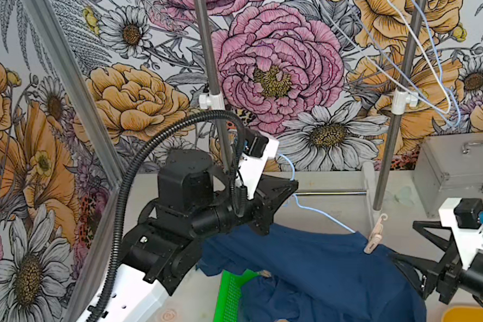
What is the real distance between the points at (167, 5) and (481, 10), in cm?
68.7
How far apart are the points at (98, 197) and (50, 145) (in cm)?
24.8
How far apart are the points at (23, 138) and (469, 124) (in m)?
1.08
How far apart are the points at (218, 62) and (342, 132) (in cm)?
38.0
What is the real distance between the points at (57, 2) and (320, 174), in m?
0.78
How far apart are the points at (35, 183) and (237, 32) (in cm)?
55.3
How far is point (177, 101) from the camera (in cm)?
108.0
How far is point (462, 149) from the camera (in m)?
1.07
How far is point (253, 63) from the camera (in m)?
1.00
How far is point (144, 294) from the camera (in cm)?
46.2
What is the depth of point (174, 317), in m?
0.95
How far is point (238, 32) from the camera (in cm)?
95.0
